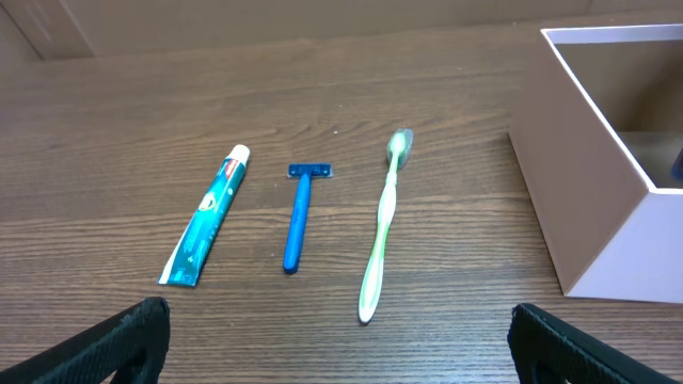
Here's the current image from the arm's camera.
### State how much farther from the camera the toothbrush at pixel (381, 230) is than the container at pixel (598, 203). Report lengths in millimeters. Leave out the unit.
72

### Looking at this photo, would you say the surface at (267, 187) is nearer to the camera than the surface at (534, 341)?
nope

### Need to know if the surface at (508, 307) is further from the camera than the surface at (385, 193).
nope

